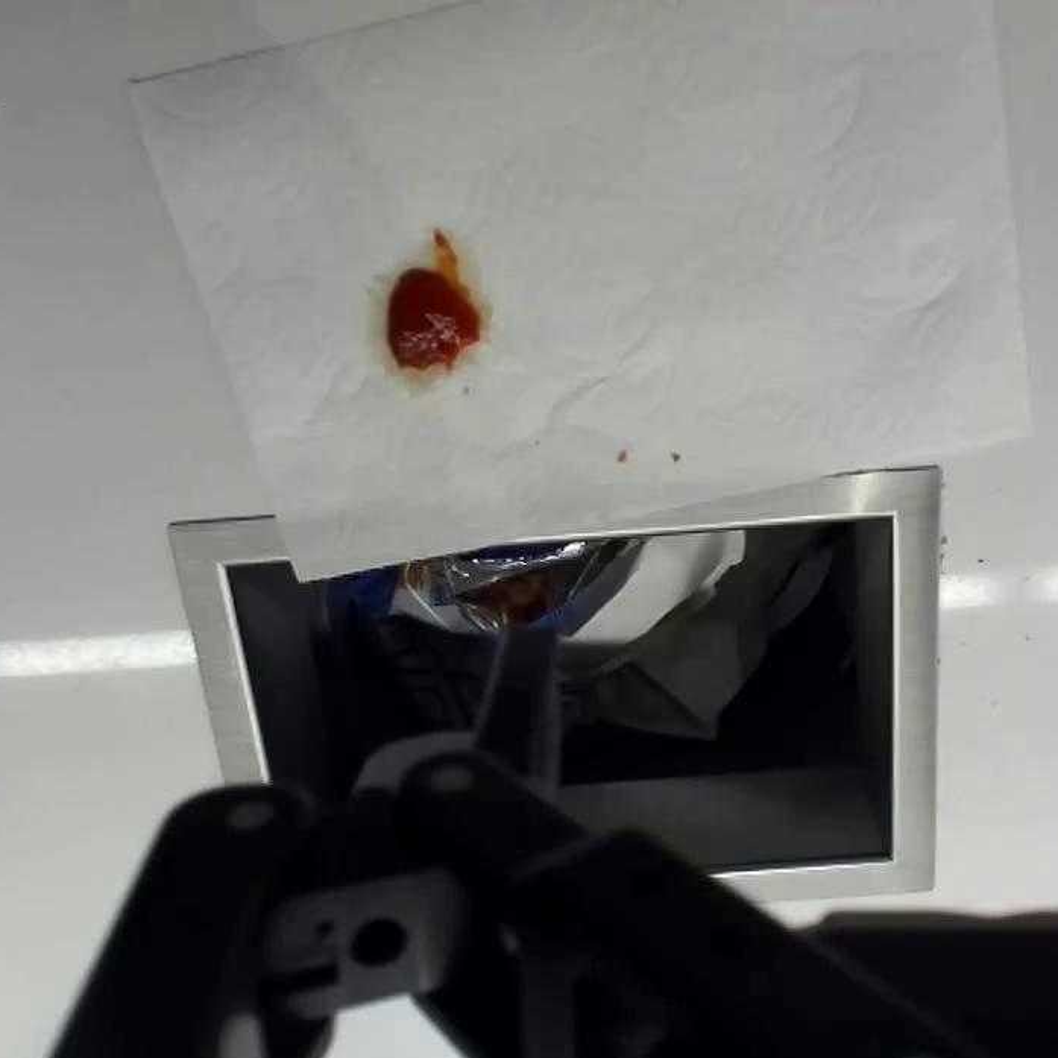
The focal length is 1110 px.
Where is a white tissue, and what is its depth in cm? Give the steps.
Pixel: (708, 172)
Endpoints: (216, 329), (1006, 169)
Size in pixels = √((1006 - 216)² + (329 - 169)²) = 806 px
True size ≈ 27.8 cm
Depth = focal length × true size / size in pixels = 1110 × 27.8 / 806 = 38.3 cm
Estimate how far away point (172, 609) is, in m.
0.43
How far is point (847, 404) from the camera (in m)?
0.40
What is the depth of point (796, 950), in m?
0.08
